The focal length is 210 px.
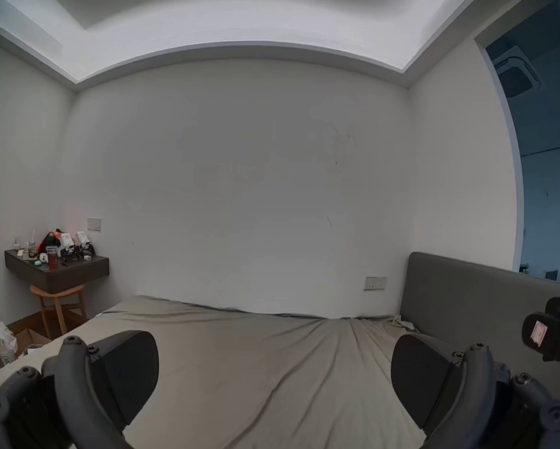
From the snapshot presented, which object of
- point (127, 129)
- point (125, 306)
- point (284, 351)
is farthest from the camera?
point (127, 129)

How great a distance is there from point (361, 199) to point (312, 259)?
0.53 m

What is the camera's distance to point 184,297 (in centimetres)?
130.4

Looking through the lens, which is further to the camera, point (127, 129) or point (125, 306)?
point (127, 129)

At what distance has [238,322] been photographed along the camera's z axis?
3.775ft

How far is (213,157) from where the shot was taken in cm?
130.5

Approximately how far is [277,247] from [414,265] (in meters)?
0.97

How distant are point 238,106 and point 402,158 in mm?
1248

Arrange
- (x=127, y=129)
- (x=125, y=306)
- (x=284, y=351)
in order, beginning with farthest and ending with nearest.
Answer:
(x=127, y=129)
(x=125, y=306)
(x=284, y=351)

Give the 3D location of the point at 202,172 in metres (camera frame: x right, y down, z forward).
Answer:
(-0.512, -0.346, 1.303)

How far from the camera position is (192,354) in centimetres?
75.9

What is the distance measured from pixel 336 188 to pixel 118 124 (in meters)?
1.80

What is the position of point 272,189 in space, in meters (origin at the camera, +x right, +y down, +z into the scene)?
(-0.048, -0.226, 1.322)

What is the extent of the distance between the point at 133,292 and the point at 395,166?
7.104 feet

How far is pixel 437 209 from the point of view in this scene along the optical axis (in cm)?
113.3

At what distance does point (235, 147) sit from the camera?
1.31m

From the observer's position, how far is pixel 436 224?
1134 mm

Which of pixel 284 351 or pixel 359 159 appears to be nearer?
pixel 284 351

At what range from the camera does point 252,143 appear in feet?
4.31

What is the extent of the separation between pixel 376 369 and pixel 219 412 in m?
0.69

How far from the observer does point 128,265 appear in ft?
4.21

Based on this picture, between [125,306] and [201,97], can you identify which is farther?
[201,97]

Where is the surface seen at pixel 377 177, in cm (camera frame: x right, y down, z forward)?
(68.5, -33.3, 134.8)
